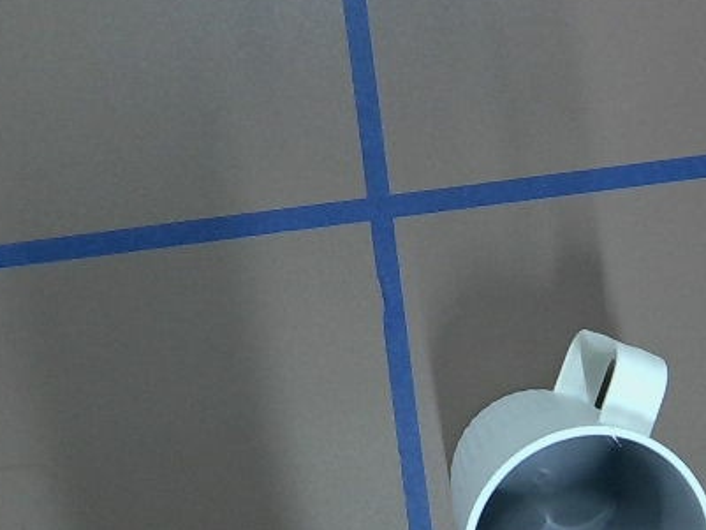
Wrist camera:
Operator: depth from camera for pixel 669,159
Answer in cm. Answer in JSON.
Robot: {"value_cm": 34.4}
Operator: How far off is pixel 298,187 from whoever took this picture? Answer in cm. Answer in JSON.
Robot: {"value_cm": 35.2}
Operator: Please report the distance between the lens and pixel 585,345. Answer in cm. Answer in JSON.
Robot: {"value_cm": 32.7}
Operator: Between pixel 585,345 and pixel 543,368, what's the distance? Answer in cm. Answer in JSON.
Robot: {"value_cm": 2.7}
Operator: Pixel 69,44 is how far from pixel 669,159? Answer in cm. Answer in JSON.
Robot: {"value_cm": 26.1}
